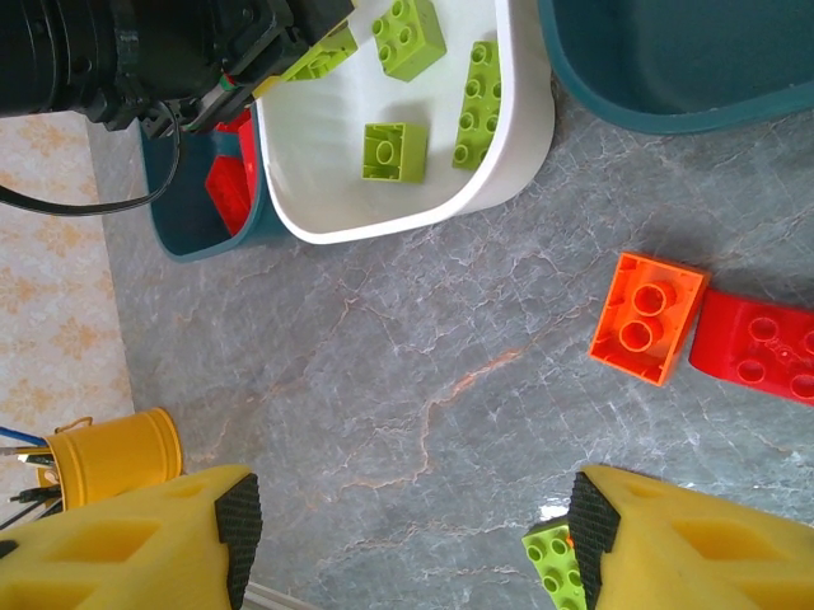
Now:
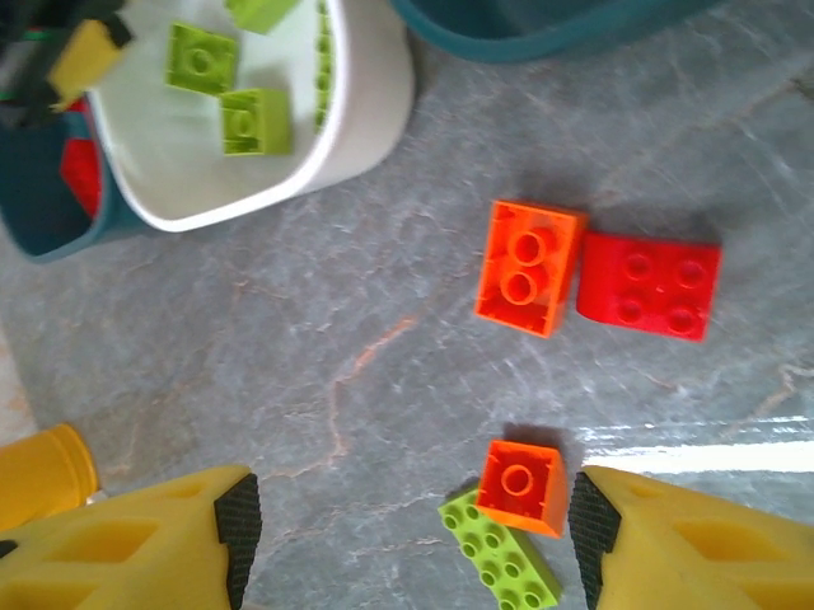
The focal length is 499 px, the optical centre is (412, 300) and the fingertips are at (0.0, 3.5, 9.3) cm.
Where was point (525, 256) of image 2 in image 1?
[644, 306]
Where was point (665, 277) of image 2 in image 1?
[791, 342]
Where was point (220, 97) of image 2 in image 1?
[365, 127]
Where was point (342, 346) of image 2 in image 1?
[443, 369]
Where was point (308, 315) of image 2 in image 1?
[413, 337]
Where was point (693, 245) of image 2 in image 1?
out of view
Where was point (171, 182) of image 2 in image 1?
[310, 199]
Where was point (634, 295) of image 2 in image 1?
[757, 356]
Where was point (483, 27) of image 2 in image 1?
[633, 100]
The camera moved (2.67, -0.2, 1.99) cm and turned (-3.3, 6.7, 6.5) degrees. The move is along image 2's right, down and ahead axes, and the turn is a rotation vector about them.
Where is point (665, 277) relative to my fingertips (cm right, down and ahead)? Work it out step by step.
In image 1: (791, 342)
Lens distortion: small
With the camera's turn undone = (791, 342) rotated by (3.3, -6.7, -6.5) degrees = (707, 274)
Disparity in x = 707 - 665 = 42 px
Pixels from centre = 707 - 412 = 295 px
Depth = (focal length × move right - pixels from centre × move ahead) / disparity = (499 × 2.67 - 295 × 1.99) / 42 = (1332.33 - 587.05) / 42 = 745.28 / 42 = 17.7 cm
Right of the camera = (x - centre x) × depth / focal length = (665 - 412) × 17.7 / 499 = 9.0 cm
Down from the camera = (y - centre y) × depth / focal length = (277 - 300) × 17.7 / 499 = -0.8 cm
From the fingertips = (right, down, depth) - fingertips = (9.0, -0.8, 17.7) - (0.0, 3.5, 9.3) = (9.0, -4.3, 8.4) cm
Between the fingers? no
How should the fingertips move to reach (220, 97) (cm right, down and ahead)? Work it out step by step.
In image 1: (365, 127)
Lens distortion: small
With the camera's turn undone = (365, 127) rotated by (3.3, -6.7, -6.5) degrees = (282, 100)
Disparity in x = 282 - 220 = 62 px
Pixels from centre = 282 - 412 = -130 px
Depth = (focal length × move right - pixels from centre × move ahead) / disparity = (499 × 2.67 - (-130) × 1.99) / 62 = (1332.33 - (-258.7)) / 62 = 1591.03 / 62 = 25.7 cm
Right of the camera ≈ -9.9 cm
Down from the camera ≈ -10.6 cm
From the fingertips = (right, down, depth) - fingertips = (-9.9, -10.6, 25.7) - (0.0, 3.5, 9.3) = (-9.9, -14.1, 16.4) cm
Between the fingers? no
